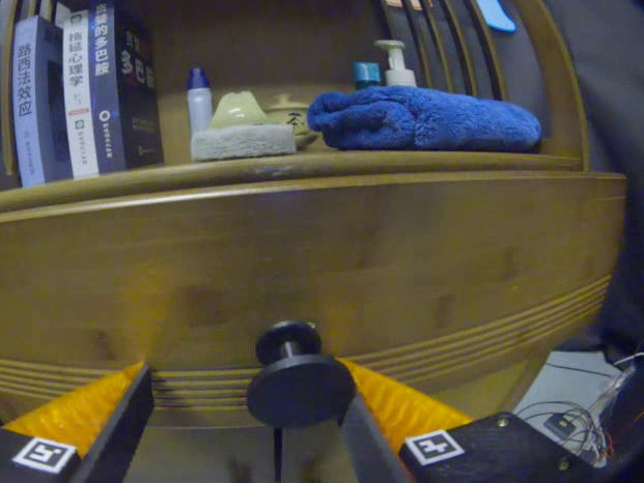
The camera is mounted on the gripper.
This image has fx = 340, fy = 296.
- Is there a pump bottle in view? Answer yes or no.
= Yes
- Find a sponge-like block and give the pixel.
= x=243, y=141
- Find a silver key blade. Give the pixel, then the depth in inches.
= Can't see any silver key blade
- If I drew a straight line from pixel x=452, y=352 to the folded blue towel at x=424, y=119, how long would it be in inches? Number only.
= 6.4
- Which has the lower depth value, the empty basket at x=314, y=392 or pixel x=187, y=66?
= Not found
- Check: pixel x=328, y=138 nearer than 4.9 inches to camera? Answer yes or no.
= No
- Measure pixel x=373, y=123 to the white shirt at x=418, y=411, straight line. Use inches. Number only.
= Not in view
